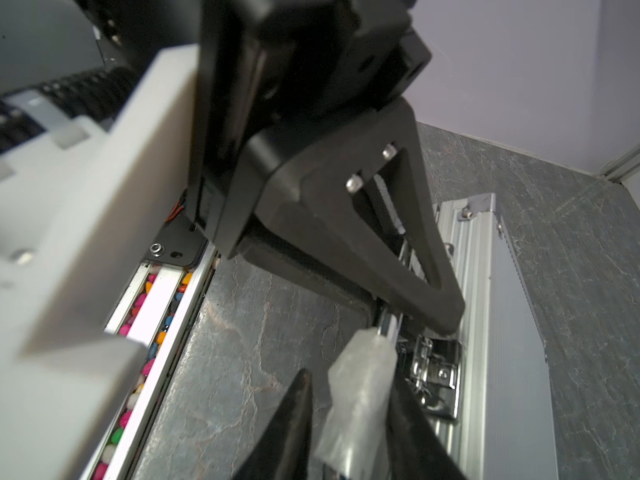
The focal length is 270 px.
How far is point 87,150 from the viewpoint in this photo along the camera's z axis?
70 mm

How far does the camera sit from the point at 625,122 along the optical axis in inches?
17.25

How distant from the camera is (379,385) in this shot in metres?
0.077

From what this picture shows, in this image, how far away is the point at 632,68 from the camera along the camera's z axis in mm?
379

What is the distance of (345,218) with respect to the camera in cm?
7.2

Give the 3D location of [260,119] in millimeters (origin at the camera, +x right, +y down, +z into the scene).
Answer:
(-15, -29, 69)

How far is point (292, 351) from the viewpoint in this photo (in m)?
0.265

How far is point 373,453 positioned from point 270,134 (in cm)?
8.2

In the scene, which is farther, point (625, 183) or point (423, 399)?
point (625, 183)

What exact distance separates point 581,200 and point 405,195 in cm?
57.7

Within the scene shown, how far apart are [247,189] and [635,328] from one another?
1.785ft

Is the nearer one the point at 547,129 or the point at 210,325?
the point at 210,325

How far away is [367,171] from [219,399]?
23.7 centimetres

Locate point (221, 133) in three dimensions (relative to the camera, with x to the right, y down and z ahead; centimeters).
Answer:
(-2.5, -2.6, 7.1)

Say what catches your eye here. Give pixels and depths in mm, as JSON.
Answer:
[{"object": "chrome latch", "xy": [438, 374], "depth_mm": 98}]

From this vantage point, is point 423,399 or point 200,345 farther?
point 200,345

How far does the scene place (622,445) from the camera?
0.261 meters

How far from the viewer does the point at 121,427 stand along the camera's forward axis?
22.9 centimetres
